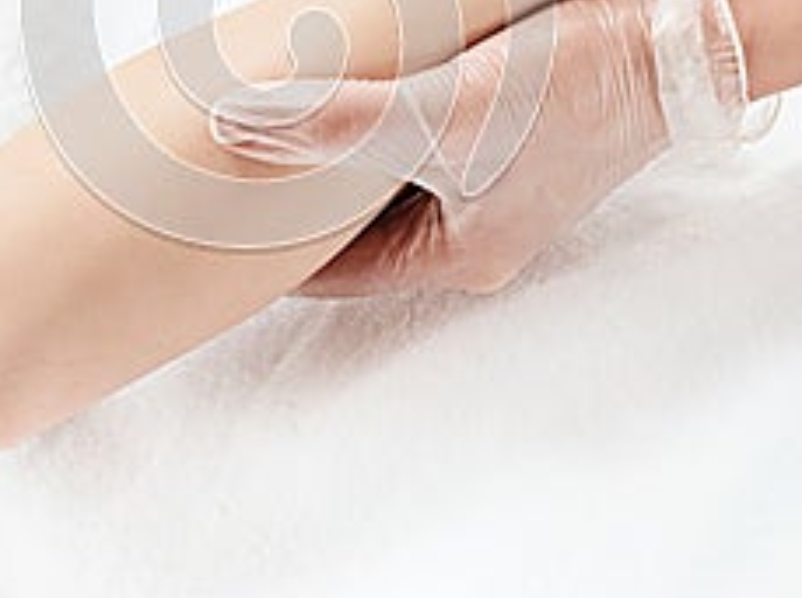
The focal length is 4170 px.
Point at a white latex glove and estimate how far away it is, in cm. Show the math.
Location: (523, 152)
Edge pixels: (306, 292), (733, 33)
Apparent span = √((733 − 306)² + (292 − 33)²) = 499 px
Actual span ≈ 13.7 cm
Distance = focal length × actual span ÷ apparent span = 4170 × 13.7 ÷ 499 = 114.5 cm
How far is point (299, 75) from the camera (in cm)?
113.4
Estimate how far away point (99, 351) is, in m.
1.134
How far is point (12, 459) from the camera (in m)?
1.196
